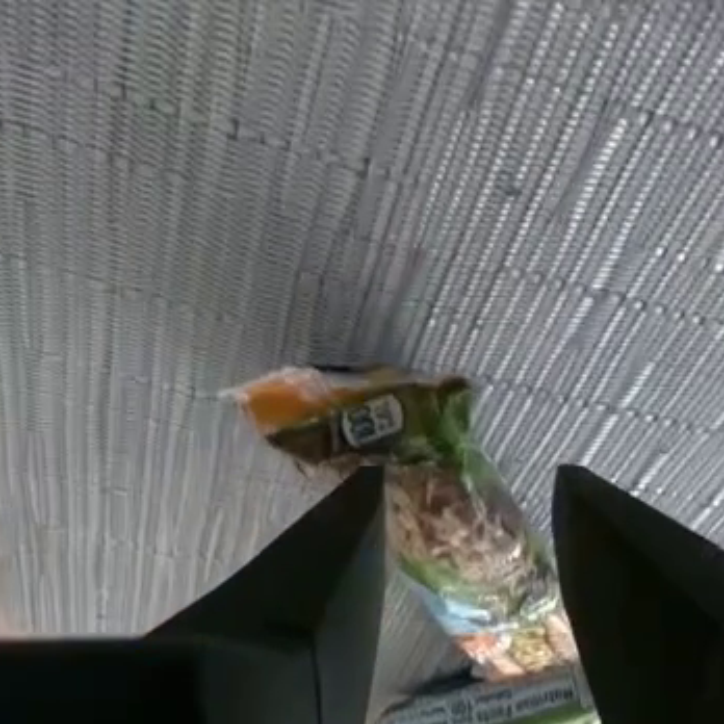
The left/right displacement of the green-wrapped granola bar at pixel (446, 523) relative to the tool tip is 2 mm left.
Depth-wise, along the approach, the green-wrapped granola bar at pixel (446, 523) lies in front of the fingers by 14 mm.
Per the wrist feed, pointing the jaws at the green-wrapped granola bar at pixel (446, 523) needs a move down.
